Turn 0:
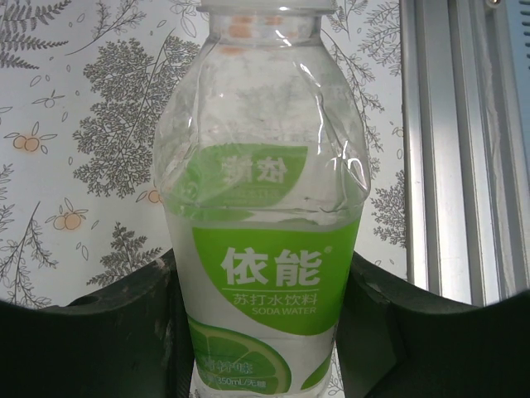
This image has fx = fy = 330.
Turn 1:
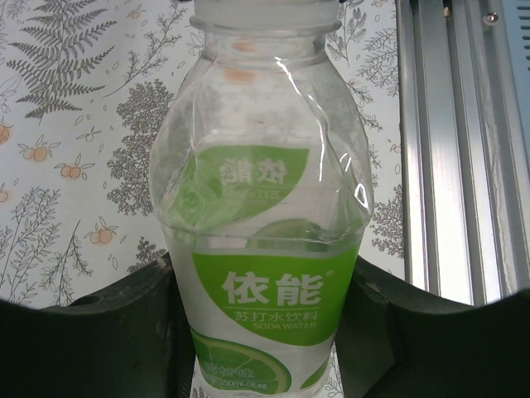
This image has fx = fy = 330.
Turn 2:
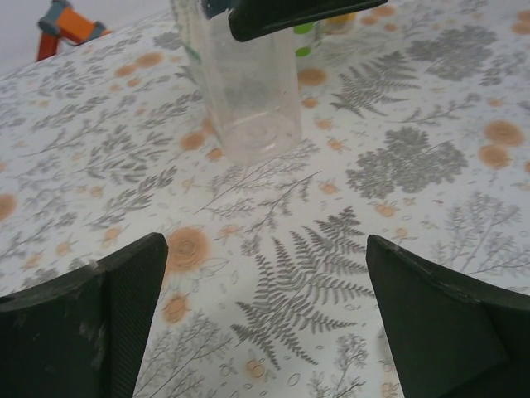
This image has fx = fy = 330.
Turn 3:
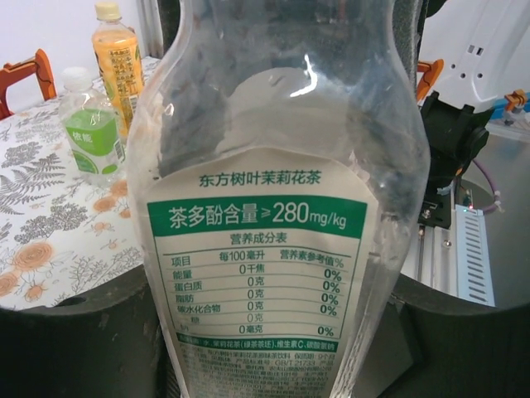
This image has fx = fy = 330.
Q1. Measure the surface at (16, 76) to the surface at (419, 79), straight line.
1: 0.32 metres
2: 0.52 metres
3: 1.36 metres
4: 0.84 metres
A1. 4

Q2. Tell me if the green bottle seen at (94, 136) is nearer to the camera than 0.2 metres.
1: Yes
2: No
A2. 2

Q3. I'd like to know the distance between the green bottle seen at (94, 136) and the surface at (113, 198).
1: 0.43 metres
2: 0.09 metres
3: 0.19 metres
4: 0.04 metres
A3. 2

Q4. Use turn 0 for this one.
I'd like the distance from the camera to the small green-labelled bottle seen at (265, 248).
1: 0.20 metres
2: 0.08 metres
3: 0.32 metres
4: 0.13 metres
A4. 2

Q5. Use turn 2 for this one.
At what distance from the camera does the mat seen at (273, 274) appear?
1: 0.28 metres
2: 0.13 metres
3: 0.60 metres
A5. 1

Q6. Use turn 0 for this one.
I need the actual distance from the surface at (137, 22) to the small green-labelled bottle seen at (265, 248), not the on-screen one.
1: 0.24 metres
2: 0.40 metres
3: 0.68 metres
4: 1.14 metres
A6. 1

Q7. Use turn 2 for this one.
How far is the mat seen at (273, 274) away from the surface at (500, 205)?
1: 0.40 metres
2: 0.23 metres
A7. 2

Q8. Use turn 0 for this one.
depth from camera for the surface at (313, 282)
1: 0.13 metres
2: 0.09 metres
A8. 2

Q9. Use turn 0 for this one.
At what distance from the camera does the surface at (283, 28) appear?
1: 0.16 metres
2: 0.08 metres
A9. 2

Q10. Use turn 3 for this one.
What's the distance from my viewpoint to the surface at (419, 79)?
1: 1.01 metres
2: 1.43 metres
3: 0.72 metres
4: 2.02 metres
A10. 3

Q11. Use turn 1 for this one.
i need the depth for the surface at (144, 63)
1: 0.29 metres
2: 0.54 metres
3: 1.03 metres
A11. 1

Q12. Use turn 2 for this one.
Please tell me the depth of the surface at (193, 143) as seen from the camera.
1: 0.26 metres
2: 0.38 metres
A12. 2

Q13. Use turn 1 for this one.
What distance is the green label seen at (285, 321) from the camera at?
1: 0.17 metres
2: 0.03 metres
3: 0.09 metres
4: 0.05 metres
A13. 3

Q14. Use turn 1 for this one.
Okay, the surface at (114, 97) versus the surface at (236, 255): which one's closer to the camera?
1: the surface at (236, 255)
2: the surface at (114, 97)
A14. 1

